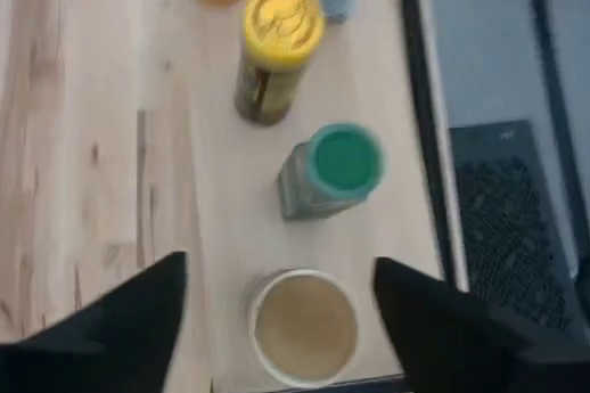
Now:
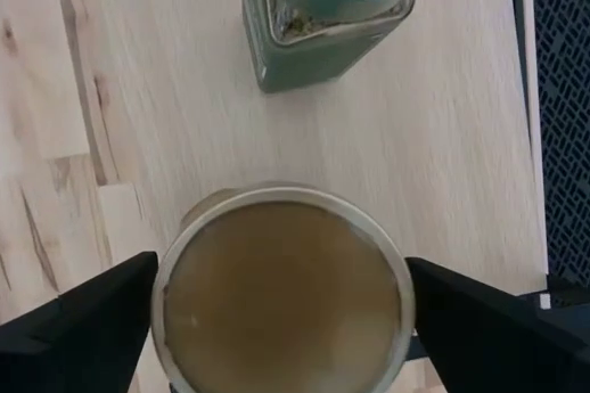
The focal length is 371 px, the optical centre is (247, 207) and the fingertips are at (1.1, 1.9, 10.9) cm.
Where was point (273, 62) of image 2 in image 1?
[299, 211]
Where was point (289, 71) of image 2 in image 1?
[305, 214]
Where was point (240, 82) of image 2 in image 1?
[271, 214]
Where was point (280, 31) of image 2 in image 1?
[309, 202]
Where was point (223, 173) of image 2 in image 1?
[255, 266]
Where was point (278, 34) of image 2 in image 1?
[308, 203]
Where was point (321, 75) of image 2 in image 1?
[319, 216]
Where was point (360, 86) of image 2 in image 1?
[341, 223]
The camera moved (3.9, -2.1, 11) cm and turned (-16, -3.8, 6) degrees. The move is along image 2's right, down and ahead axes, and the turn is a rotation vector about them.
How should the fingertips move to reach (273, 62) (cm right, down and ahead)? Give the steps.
In image 1: (299, 211)
Lens distortion: small
With the camera's turn undone = (299, 211) rotated by (16, 3.8, -6) degrees = (322, 97)
Parallax in x = 322 - 273 = 49 px
Pixels from centre = 322 - 247 = 75 px
Depth = (focal length * move right - pixels from centre * move ahead) / parallax = (371 * 3.9 - 75 * 11) / 49 = (1446.9 - 825) / 49 = 621.9 / 49 = 12.7 cm
Right of the camera = (x - centre x) * depth / focal length = (273 - 247) * 12.7 / 371 = 0.9 cm
Down from the camera = (y - centre y) * depth / focal length = (62 - 207) * 12.7 / 371 = -5.0 cm
From the fingertips = (right, down, depth) - fingertips = (0.9, -5.0, 12.7) - (1.1, 1.9, 10.9) = (-0.2, -6.9, 1.8) cm
Is that point where the fingertips would close? no
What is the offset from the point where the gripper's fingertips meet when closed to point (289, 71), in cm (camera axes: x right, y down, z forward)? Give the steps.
In image 1: (305, 214)
Lens distortion: small
With the camera's turn undone = (305, 214) rotated by (16, 3.8, -6) degrees = (328, 100)
Parallax in x = 328 - 289 = 39 px
Pixels from centre = 328 - 247 = 81 px
Depth = (focal length * move right - pixels from centre * move ahead) / parallax = (371 * 3.9 - 81 * 11) / 39 = (1446.9 - 891) / 39 = 555.9 / 39 = 14.3 cm
Right of the camera = (x - centre x) * depth / focal length = (289 - 247) * 14.3 / 371 = 1.6 cm
Down from the camera = (y - centre y) * depth / focal length = (71 - 207) * 14.3 / 371 = -5.2 cm
From the fingertips = (right, down, depth) - fingertips = (1.6, -5.2, 14.3) - (1.1, 1.9, 10.9) = (0.5, -7.1, 3.4) cm
Is that point where the fingertips would close? no
